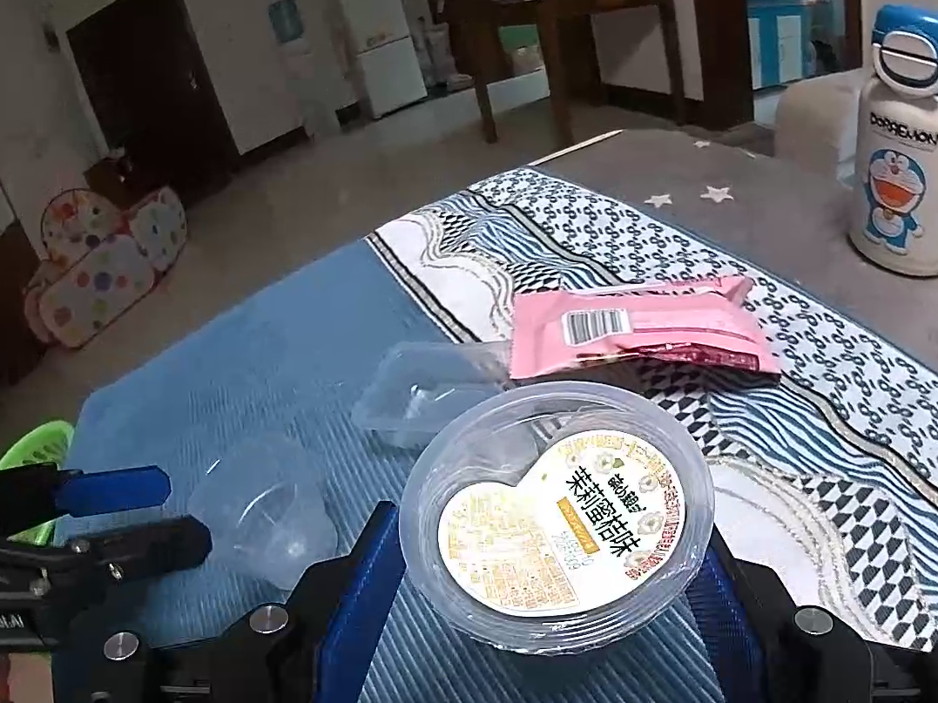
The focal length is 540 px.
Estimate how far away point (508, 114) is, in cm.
313.9
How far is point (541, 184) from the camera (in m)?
0.455
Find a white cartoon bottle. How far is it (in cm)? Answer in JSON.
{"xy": [921, 122], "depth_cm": 22.3}
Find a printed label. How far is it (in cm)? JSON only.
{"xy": [563, 543], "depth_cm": 10.3}
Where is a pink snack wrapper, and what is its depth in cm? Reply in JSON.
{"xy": [698, 322], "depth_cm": 24.2}
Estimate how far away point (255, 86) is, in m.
3.595
